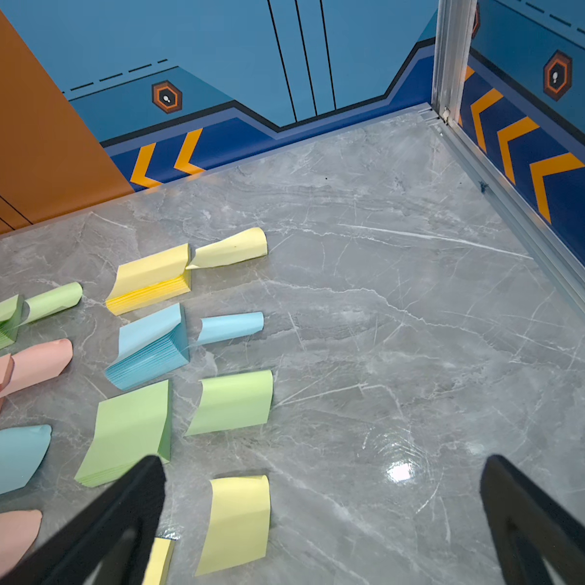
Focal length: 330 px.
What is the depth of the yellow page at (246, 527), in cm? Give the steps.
True size ~ 5.2 cm
Opposite edges: (209, 521), (268, 531)
Size in the image = sqrt((268 - 209)**2 + (531 - 521)**2) = 60 px
Distance = focal length * true size / size in the image = 330 * 5.2 / 60 = 28.6 cm
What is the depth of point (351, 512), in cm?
26.6
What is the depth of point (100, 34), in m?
0.438
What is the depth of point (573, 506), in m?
0.244
